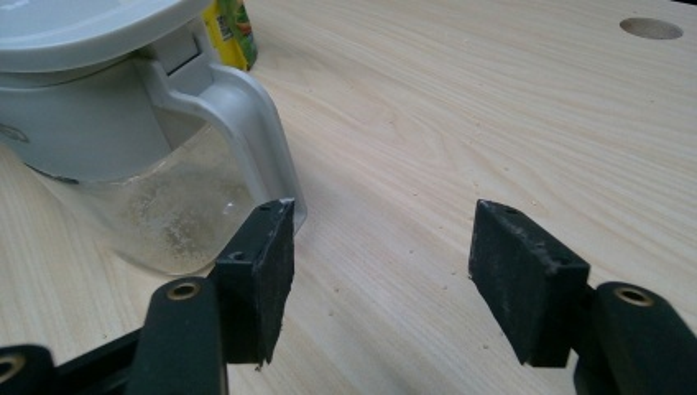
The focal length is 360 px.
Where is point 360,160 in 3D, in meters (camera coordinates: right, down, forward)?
(0.008, -0.023, 0.225)

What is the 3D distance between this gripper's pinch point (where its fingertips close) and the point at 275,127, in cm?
5.0

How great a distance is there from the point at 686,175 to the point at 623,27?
0.701 ft

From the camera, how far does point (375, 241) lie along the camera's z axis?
18.4cm

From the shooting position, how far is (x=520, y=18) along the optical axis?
0.36 meters

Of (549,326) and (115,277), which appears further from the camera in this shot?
(115,277)

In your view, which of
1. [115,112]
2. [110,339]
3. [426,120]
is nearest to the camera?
[115,112]

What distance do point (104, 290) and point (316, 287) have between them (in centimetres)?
10.3

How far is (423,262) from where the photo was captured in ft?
0.57

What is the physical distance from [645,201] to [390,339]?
0.527 feet

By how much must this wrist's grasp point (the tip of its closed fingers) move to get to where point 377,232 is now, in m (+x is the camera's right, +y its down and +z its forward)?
(0.006, 0.012, 0.075)

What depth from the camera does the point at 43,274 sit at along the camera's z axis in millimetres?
179

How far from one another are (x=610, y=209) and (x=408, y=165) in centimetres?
11.1

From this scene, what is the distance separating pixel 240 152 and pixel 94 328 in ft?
0.38

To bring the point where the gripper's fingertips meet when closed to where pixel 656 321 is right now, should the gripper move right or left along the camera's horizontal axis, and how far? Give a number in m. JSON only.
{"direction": "right", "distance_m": 0.041}

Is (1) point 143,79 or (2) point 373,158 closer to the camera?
(1) point 143,79

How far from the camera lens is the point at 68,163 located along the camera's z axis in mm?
116

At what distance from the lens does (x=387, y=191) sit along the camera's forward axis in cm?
20.6

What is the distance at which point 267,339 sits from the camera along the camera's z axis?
0.07m

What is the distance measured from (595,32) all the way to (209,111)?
0.38m

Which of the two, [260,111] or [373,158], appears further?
[373,158]

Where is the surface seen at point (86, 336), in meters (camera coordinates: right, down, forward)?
(-0.115, 0.061, 0.156)

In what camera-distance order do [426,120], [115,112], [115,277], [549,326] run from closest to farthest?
[549,326], [115,112], [115,277], [426,120]

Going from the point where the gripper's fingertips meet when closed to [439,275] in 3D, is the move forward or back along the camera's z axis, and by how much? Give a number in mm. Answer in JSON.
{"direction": "forward", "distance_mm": 56}

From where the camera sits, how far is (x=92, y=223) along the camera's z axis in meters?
0.15

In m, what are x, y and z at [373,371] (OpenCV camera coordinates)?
(0.010, 0.069, 0.141)

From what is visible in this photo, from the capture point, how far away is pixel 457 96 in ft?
0.88
